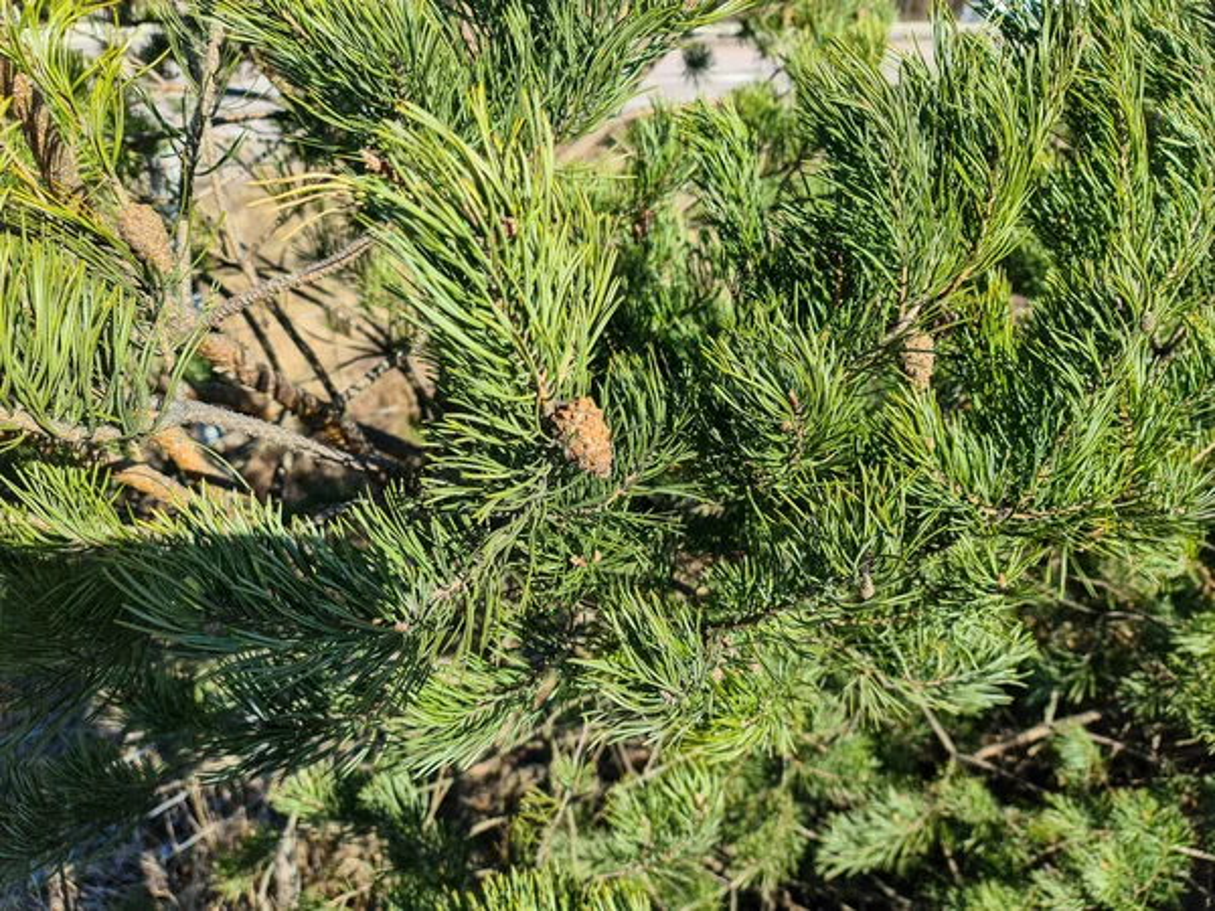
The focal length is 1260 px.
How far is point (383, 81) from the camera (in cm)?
60.8
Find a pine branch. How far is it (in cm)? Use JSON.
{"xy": [193, 164], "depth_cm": 69.9}
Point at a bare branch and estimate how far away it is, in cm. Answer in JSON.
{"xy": [288, 282], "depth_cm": 73.5}
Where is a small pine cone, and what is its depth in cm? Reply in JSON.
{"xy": [584, 436], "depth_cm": 55.5}
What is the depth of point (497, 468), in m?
0.58
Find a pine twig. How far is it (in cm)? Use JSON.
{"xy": [260, 432], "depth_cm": 69.3}
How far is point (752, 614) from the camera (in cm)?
67.4
